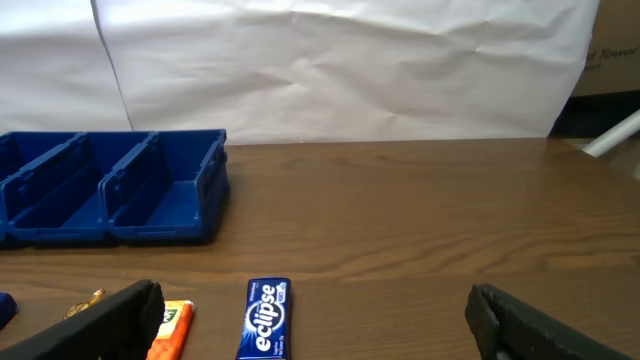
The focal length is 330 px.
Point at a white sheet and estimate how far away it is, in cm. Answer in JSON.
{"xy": [340, 69], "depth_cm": 54.4}
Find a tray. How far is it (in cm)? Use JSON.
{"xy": [110, 190], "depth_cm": 33.7}
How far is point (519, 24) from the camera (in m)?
0.536
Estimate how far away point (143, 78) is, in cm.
53.1
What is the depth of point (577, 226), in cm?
40.8
